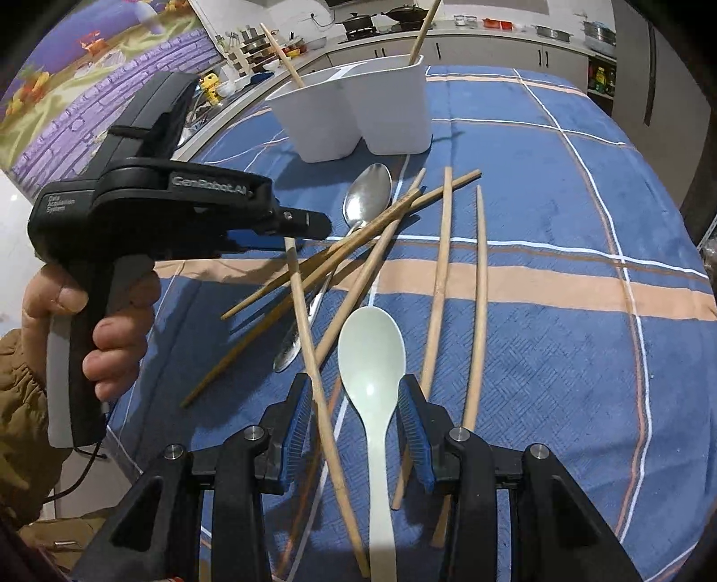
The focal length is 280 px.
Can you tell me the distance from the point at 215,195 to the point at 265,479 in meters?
0.106

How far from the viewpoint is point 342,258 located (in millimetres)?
179

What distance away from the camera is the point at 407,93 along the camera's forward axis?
17.2cm

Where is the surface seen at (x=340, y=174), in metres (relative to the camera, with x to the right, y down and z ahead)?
(-0.014, -0.132, 0.246)

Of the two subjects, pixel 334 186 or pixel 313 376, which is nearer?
pixel 313 376

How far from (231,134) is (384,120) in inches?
17.52

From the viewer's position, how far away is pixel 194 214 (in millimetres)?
98

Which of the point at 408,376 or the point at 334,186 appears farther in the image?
the point at 334,186

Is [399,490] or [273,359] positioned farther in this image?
[273,359]

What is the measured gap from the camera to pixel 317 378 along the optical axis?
0.144 meters

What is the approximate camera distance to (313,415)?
5.56 inches

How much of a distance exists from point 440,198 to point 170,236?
0.185 m

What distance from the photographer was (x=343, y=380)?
14.2 cm

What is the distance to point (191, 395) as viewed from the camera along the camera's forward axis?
0.569 feet

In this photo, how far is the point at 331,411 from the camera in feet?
0.472

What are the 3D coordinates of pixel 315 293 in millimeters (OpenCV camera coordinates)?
(-26, -11, 184)

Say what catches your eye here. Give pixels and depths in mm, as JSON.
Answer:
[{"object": "blue plaid tablecloth", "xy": [559, 201], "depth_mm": 160}, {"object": "white two-compartment holder", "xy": [353, 112], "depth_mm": 205}, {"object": "pale green plastic spoon", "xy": [371, 358], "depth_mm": 142}]

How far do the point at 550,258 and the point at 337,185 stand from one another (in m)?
0.191
